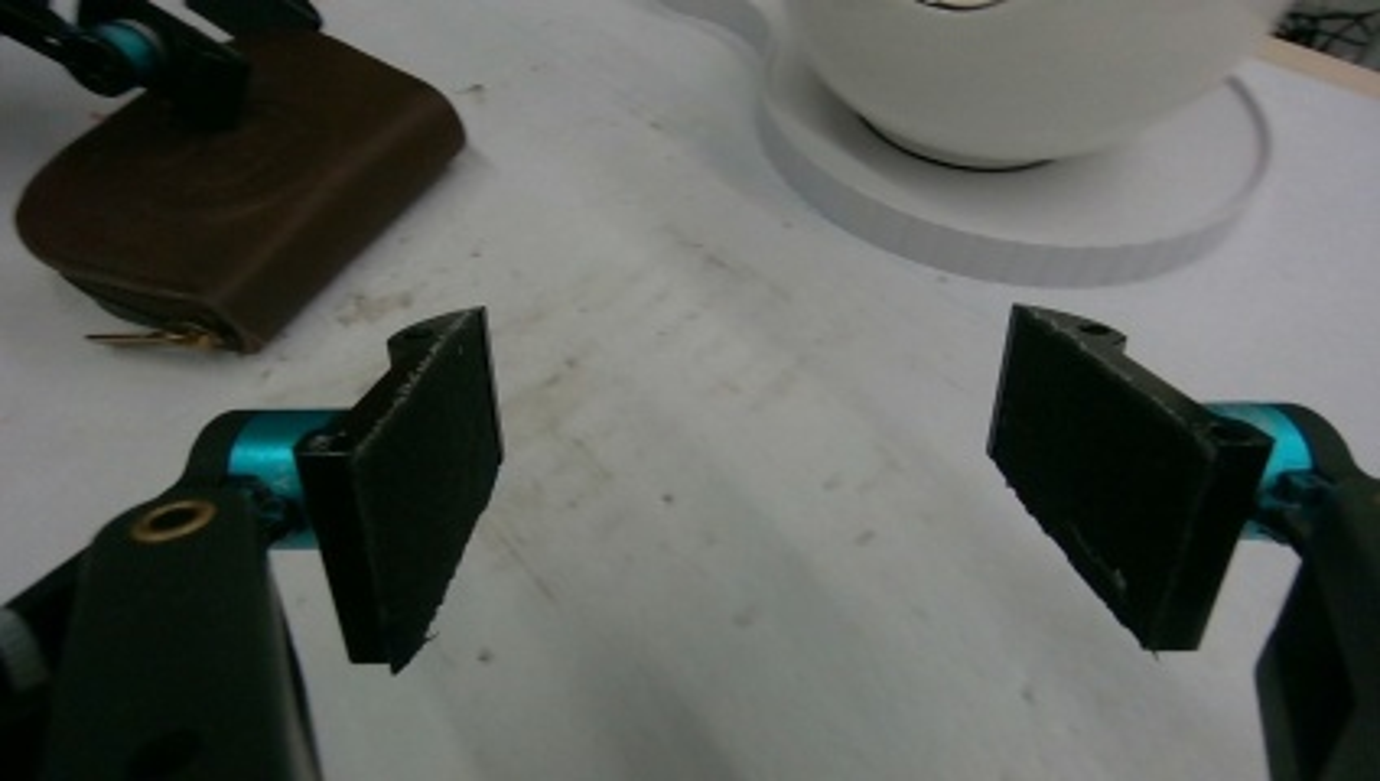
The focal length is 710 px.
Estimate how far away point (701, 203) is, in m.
0.23
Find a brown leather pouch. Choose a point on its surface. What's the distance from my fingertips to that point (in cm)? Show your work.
Where the fingertips would meet: pixel (744, 444), depth ≈ 11.2 cm
Brown leather pouch: pixel (200, 222), depth ≈ 18.0 cm
Forward = object depth - fingertip depth = 18.0 - 11.2 = 6.8 cm
Right of the fingertips ≈ -13.4 cm
Down from the fingertips ≈ -5.2 cm
Straight-line distance = sqrt(forward^2 + right^2 + down^2) = sqrt(6.8^2 + (-13.4)^2 + (-5.2)^2) = 15.9 cm
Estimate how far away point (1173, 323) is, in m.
0.19
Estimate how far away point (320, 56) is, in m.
0.22
